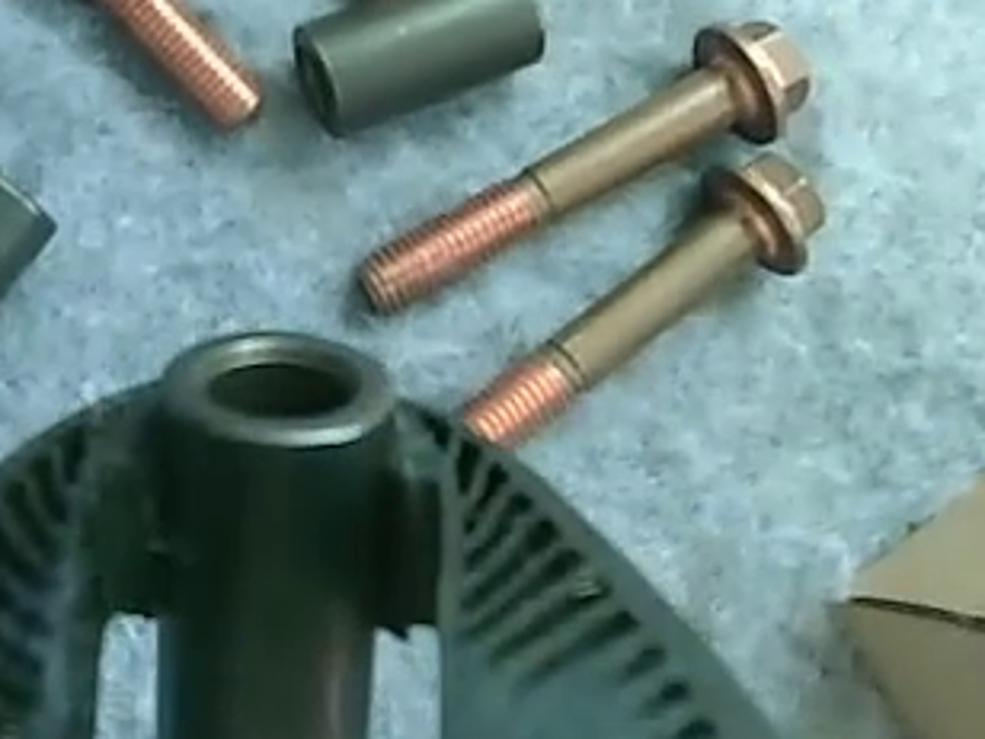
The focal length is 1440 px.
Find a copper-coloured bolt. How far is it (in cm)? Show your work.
Location: (762, 212)
Endpoints: (493, 381), (812, 186)
Span in the image = √((812 - 493)² + (381 - 186)²) = 374 px
True span ≈ 5.6 cm
Depth = focal length · true span / span in the image = 1440 · 5.6 / 374 = 21.6 cm
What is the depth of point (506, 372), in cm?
21.1
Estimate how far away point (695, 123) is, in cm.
21.8
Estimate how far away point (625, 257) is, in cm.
22.2
